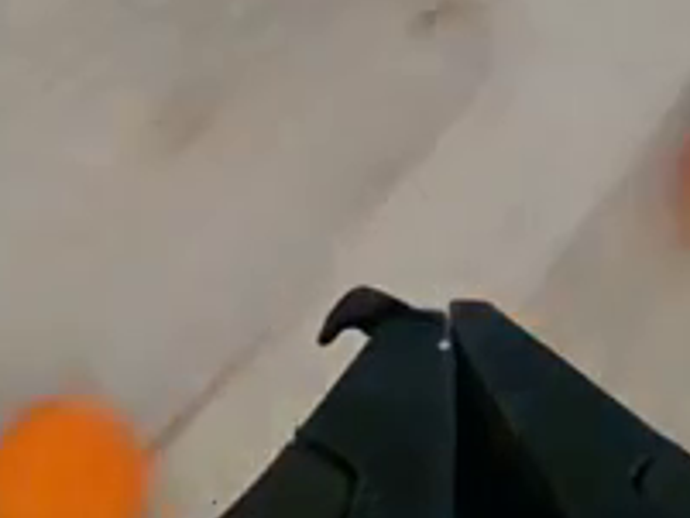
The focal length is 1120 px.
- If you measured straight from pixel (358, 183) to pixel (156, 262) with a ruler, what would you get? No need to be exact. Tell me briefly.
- I'd say 59 mm.
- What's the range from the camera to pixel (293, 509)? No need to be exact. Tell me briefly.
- Depth: 67 mm.
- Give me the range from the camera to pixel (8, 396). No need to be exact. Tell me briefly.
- I'd estimate 270 mm.
